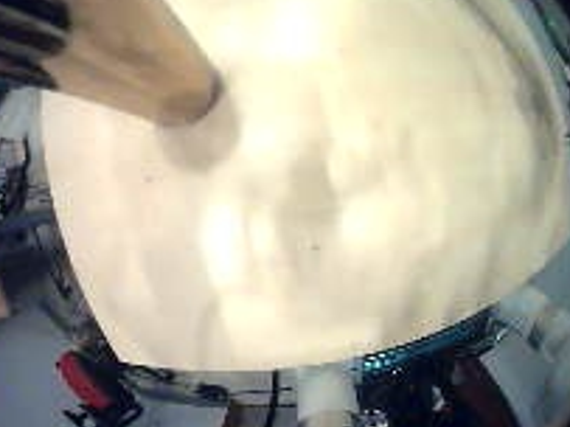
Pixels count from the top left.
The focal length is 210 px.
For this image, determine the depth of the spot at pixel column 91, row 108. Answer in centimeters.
22.1
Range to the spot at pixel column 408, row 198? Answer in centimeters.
26.2
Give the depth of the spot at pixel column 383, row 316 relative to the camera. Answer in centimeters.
28.6
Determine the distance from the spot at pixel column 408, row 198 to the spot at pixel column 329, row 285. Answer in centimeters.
15.3
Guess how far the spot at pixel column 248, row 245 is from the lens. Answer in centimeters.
26.4
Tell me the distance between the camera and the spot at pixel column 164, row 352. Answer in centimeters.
29.1
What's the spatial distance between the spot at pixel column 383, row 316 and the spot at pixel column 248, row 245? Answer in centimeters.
22.5
